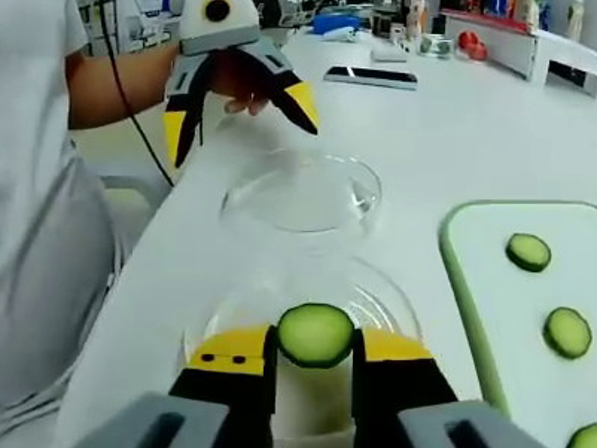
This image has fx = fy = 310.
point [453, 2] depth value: 4336 millimeters
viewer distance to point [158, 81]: 327 millimeters
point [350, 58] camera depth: 666 millimeters
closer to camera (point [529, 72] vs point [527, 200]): Point [527, 200]
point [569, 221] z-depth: 185 millimeters
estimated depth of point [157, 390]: 117 millimeters
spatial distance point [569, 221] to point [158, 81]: 451 millimeters
